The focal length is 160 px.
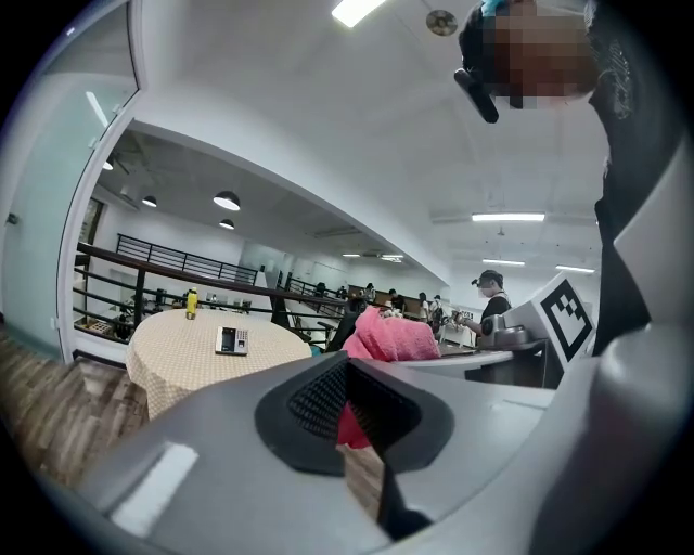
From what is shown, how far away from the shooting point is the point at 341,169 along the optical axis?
2284mm

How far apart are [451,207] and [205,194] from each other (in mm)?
8424

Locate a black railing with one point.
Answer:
(163, 267)

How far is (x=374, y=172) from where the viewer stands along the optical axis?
2859 mm

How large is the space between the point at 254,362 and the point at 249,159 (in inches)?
74.45

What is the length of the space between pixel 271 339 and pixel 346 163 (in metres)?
2.69

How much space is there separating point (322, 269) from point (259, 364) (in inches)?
304.08

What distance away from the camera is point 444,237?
210.36 inches

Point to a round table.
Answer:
[175, 362]

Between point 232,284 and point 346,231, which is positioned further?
point 346,231

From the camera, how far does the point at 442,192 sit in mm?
3362

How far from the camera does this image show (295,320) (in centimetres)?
686.8

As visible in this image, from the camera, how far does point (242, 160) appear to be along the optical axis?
137.6 centimetres

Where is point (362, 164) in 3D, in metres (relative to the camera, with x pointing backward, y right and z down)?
(-2.633, 0.287, -2.007)

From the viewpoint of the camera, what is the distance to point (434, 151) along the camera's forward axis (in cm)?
239.8

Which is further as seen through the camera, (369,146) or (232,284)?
(369,146)

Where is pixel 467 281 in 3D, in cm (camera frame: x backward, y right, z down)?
(-578.8, 493.8, 27.8)

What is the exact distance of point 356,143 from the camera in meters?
2.47

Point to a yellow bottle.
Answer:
[192, 302]
